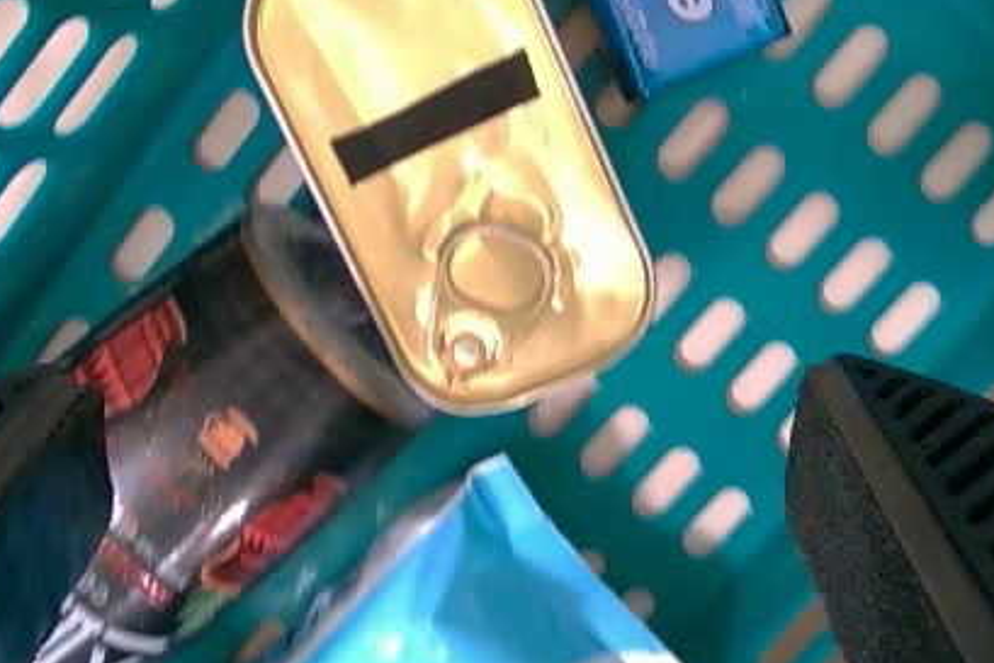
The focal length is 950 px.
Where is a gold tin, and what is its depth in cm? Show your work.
Location: (419, 83)
Edge pixels: (323, 211), (578, 91)
Size in pixels = √((578 - 323)² + (211 - 91)²) = 282 px
True size ≈ 5.6 cm
Distance from the camera = focal length · true size / size in pixels = 950 · 5.6 / 282 = 18.9 cm
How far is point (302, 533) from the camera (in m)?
0.197
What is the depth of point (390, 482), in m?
0.245
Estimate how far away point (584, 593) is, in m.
0.229
